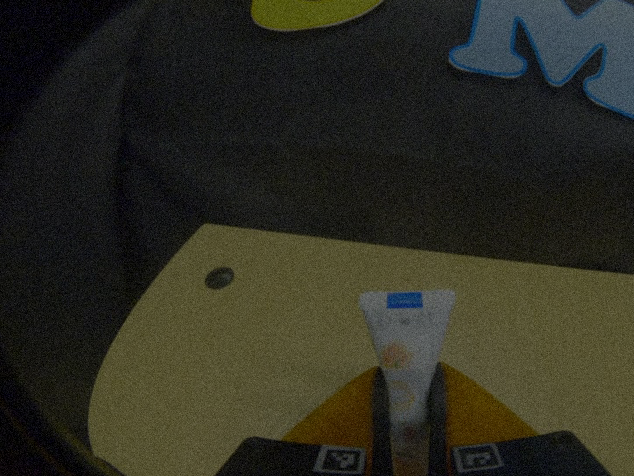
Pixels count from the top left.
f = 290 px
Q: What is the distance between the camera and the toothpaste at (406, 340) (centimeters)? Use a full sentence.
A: In this image, the depth of the toothpaste at (406, 340) is roughly 10.2 cm.
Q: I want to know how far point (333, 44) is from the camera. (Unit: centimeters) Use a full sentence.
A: The camera sees point (333, 44) at a depth of 38.6 cm.
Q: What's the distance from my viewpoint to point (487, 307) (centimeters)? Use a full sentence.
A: Point (487, 307) has a depth from the camera of 37.0 cm.
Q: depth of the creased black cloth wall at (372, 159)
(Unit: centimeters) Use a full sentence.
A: Seen from the camera, the creased black cloth wall at (372, 159) lies at a depth of 49.6 cm.
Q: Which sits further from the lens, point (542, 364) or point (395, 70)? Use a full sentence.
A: In terms of distance to the camera, between point (395, 70) and point (542, 364) the larger belongs to point (395, 70).
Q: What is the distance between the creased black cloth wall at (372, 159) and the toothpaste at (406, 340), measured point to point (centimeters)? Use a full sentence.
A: A string stretched from the creased black cloth wall at (372, 159) to the toothpaste at (406, 340) would measure 45.3 cm.
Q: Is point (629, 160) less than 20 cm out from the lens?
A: No.
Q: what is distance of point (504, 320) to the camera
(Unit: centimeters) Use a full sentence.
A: Point (504, 320) is at a depth of 34.1 cm.
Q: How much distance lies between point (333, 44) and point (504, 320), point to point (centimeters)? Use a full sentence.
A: Going straight from point (333, 44) to point (504, 320) covers 60.1 cm.
